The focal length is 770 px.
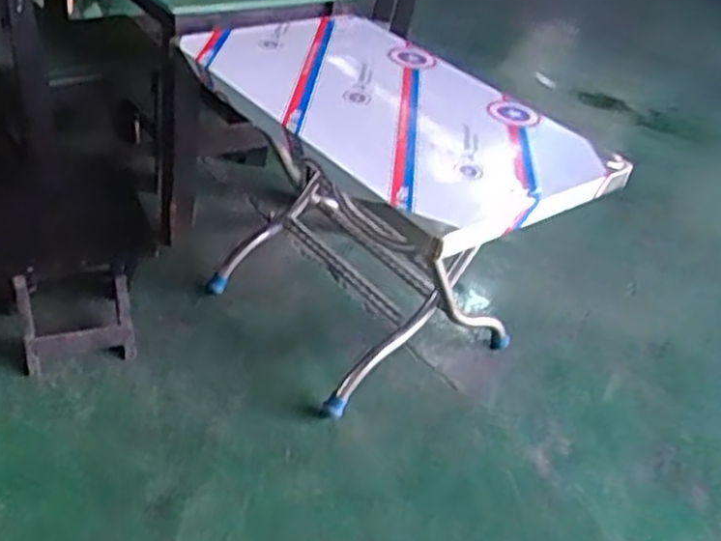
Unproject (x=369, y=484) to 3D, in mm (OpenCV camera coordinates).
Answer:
(17, 407, 1455)

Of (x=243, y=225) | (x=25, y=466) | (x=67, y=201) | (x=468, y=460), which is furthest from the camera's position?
(x=243, y=225)

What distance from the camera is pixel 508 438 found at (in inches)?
63.33

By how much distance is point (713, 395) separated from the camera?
1851 millimetres

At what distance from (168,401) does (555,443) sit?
0.797 metres

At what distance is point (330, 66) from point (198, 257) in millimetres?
663

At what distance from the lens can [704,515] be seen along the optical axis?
1.498 meters

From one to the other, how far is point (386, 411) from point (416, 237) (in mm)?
561

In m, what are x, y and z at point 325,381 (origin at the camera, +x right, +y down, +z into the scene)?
(-0.075, 0.233, 1.610)

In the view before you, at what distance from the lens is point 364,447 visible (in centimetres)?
153.5

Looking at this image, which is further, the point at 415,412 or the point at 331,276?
the point at 331,276

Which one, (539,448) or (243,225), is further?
(243,225)

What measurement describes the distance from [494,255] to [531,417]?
2.097ft

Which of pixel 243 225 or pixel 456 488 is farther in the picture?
pixel 243 225

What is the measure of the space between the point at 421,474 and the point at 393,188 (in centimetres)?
57.0

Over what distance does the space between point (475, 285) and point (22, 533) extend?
1.247 meters

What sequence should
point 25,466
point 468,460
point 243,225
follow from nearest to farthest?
1. point 25,466
2. point 468,460
3. point 243,225

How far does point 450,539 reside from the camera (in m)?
1.376

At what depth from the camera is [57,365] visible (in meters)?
1.538

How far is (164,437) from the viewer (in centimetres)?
146.5

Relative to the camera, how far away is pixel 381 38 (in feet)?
6.132

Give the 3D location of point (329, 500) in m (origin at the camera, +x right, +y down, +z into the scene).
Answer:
(-0.059, 0.429, 1.419)

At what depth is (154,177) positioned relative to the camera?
2058mm
